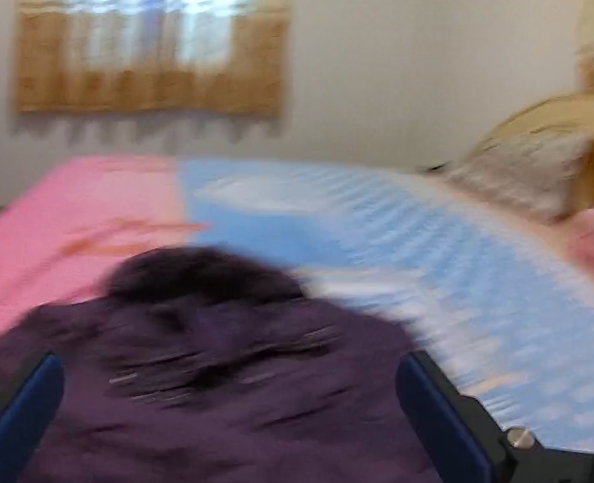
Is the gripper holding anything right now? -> It doesn't appear to be holding anything; its jaws are open over a dark purple garment.
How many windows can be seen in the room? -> There is one window.
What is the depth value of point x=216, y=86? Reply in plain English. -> 1.97 meters or so.
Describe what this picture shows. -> A blurry view of a bedroom shows a dark purple garment lying on a bed with pink and blue bedding, with a curtained window in the wall behind it.
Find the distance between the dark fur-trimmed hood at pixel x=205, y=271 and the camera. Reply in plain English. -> Somewhere near 0.48 meters.
